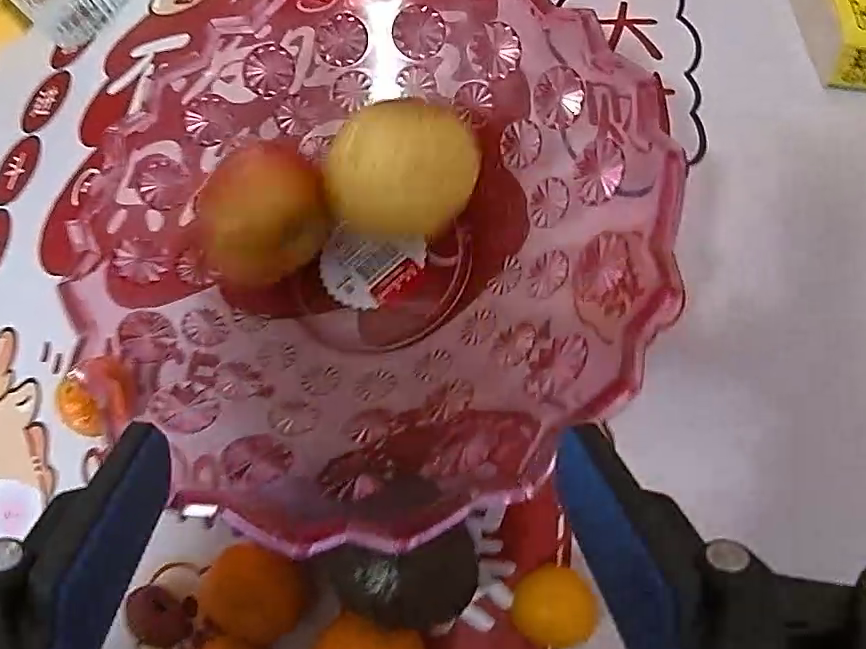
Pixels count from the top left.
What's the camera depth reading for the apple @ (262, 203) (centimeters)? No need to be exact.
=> 26
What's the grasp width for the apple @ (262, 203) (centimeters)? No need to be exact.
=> 6
